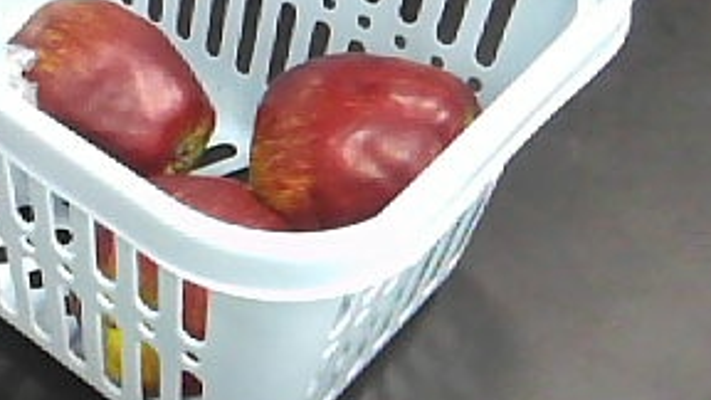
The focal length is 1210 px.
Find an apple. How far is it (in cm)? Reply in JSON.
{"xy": [349, 124], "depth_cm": 40.3}
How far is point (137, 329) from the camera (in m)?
0.359
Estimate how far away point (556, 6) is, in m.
0.381
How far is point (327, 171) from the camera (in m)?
0.406
